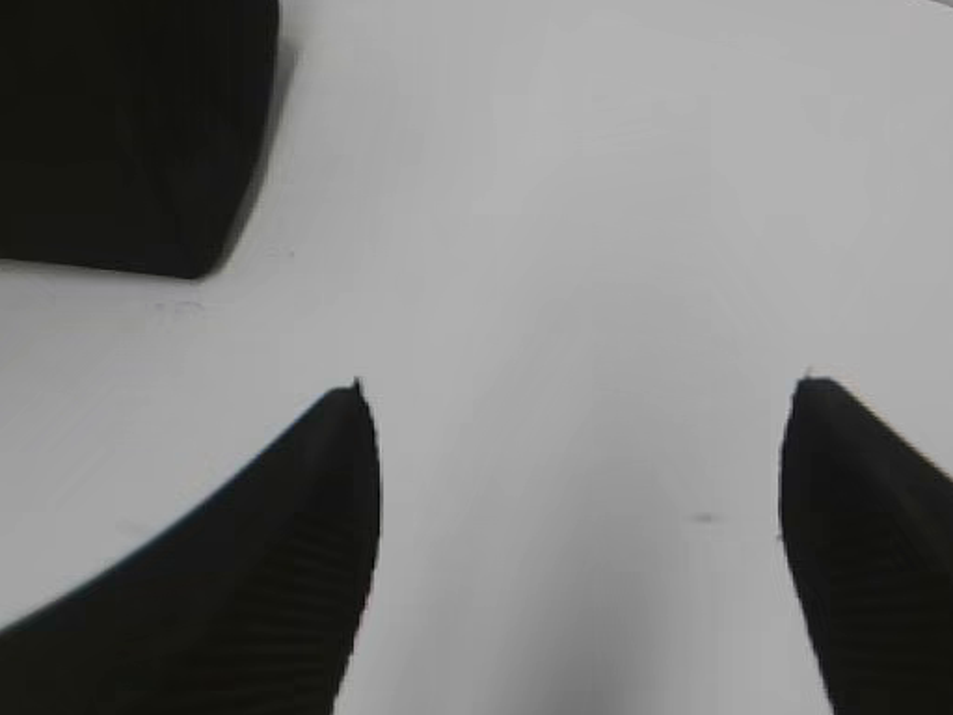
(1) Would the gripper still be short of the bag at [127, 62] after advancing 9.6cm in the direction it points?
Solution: yes
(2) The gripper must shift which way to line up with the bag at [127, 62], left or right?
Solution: left
